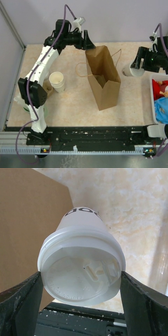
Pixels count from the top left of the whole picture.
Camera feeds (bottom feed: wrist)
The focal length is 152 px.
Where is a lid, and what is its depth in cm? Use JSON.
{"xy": [81, 273], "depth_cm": 13.5}
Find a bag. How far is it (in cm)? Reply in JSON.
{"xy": [18, 220], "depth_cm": 23.2}
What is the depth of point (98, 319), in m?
0.492
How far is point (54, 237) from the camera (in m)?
0.127
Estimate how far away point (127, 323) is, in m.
0.120
